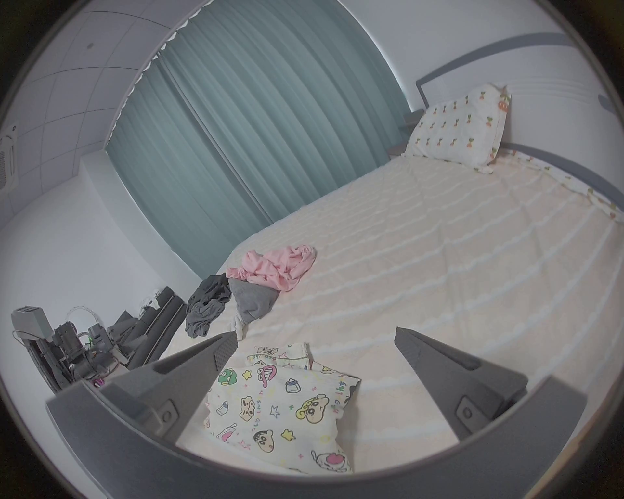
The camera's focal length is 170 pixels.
Find the distance between the surface at <310, 237> and the surface at <446, 313>. (in cm) No need to be exact.
Around 61 centimeters
Find the distance between the surface at <261, 395> and the surface at <266, 232>. (in cm) No need to be exact.
Around 119 centimeters
Find the distance between the surface at <269, 347> and the surface at <382, 119>. (in cm) No need to be exact.
Around 177 centimeters
So which is further, the surface at <266, 232> or the surface at <446, 313>?
The surface at <266, 232>
Checking: how far is the surface at <261, 395> from my camera right now? (in cm) No need to be exact.
Around 24 centimeters
Give me the depth of the surface at <310, 237>. (in cm) No need to be exact.
Around 77 centimeters
What is the distance between the camera and the surface at <280, 168>? (in cm) No need to be exact.
Around 146 centimeters
Farther one, the surface at <382, 119> or the surface at <269, 347>?
The surface at <382, 119>
